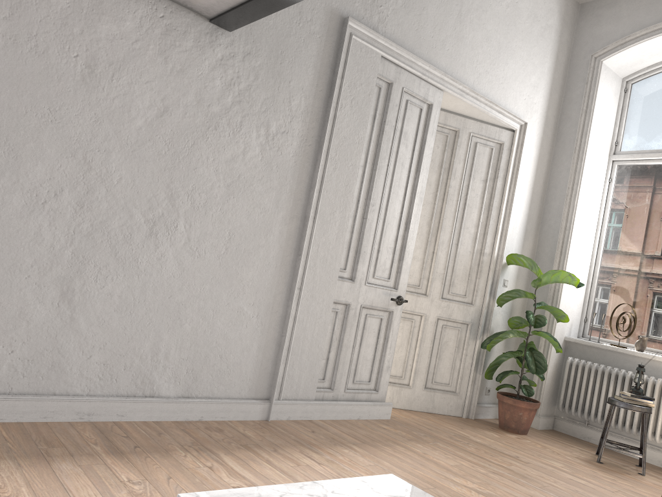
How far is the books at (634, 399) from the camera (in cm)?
480.0
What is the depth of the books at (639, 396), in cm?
480.0
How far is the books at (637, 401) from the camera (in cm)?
480.6
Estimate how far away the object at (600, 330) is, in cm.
563.6
